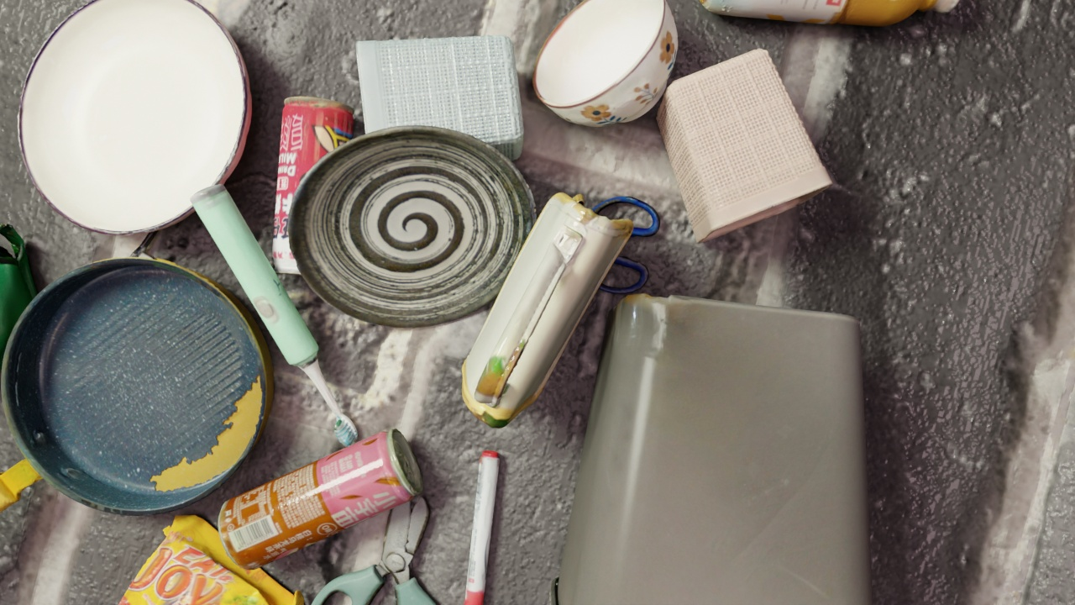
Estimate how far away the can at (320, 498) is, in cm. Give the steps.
Endpoints: (222, 543), (414, 457)
True size ≈ 16.3 cm
Size in pixels = sqrt((414 - 222)^2 + (543 - 457)^2) = 210 px
Focal length ≈ 770 px
Depth = focal length * true size / size in pixels = 770 * 16.3 / 210 = 59.8 cm
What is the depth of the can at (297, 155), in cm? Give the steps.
Endpoints: (314, 97), (297, 274)
True size ≈ 13.8 cm
Size in pixels = sqrt((314 - 297)^2 + (274 - 97)^2) = 178 px
Depth = focal length * true size / size in pixels = 770 * 13.8 / 178 = 59.7 cm
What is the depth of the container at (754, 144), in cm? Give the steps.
Endpoints: (710, 65), (769, 216)
True size ≈ 12.1 cm
Size in pixels = sqrt((769 - 710)^2 + (216 - 65)^2) = 162 px
Depth = focal length * true size / size in pixels = 770 * 12.1 / 162 = 57.5 cm
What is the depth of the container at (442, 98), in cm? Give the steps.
Endpoints: (361, 100), (520, 100)
True size ≈ 11.9 cm
Size in pixels = 520 - 361 = 159 px
Depth = focal length * true size / size in pixels = 770 * 11.9 / 159 = 57.6 cm
